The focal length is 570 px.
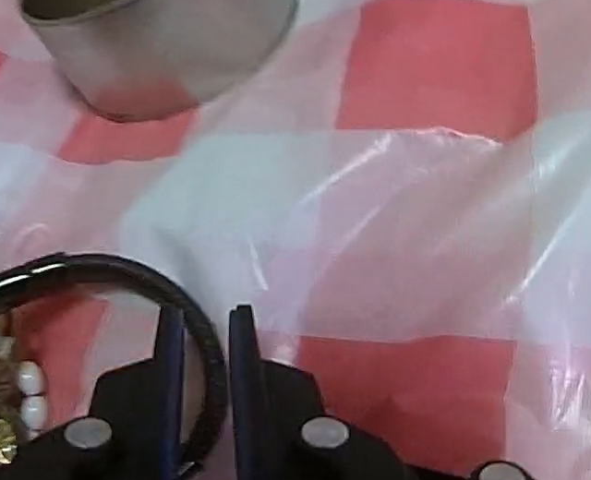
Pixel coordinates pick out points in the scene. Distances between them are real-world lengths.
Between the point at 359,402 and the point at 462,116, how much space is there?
0.253ft

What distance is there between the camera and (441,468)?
11.2 centimetres

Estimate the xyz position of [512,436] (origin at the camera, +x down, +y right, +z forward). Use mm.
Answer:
(42, 47, 111)

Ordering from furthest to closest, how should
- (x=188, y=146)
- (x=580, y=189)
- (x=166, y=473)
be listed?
(x=188, y=146), (x=580, y=189), (x=166, y=473)

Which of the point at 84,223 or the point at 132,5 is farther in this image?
the point at 84,223

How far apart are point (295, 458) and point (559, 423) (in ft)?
0.21

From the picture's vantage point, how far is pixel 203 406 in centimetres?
12.9

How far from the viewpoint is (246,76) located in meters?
0.19

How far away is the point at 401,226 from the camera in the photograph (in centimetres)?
13.8

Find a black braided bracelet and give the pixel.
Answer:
(75, 307)

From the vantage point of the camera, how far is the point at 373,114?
0.500ft

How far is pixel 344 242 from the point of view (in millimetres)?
141

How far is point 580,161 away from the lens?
12.5 centimetres

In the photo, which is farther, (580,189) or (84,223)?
(84,223)

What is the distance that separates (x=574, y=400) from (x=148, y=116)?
0.16 meters

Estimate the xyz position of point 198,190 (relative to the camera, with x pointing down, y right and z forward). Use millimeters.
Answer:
(-14, -27, 159)

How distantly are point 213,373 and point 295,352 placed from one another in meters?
0.02

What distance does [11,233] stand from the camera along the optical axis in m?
0.18
